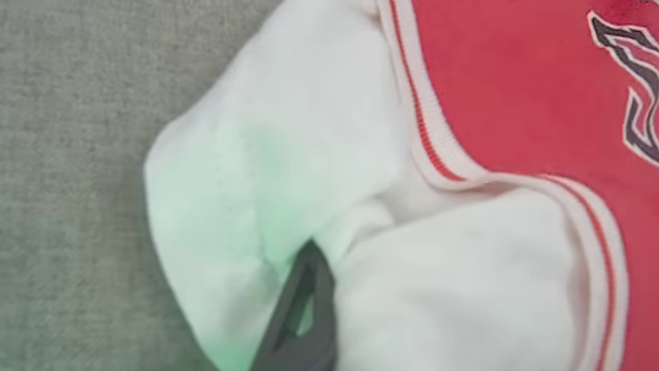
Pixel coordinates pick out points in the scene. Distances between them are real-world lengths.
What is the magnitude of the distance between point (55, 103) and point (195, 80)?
2.9cm

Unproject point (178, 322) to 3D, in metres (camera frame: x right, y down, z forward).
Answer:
(-0.027, 0.024, 0.110)

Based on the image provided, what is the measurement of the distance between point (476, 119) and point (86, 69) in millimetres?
99

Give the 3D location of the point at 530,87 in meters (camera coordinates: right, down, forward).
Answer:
(0.062, -0.030, 0.183)

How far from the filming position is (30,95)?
0.116m

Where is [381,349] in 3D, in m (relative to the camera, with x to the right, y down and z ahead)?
(0.007, 0.020, 0.077)

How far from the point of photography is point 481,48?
18.1 cm

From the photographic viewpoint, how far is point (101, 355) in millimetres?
103

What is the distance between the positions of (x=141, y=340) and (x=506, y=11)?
15.4 cm

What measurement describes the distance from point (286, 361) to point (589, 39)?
183 mm

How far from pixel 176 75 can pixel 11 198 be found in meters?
0.042

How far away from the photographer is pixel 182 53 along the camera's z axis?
5.33 inches

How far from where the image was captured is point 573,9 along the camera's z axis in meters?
0.215

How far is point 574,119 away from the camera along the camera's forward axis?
0.186 m

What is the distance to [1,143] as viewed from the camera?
110 millimetres

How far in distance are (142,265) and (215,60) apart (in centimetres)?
5.1

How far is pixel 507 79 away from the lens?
18.0 centimetres

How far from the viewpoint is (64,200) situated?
11.0cm
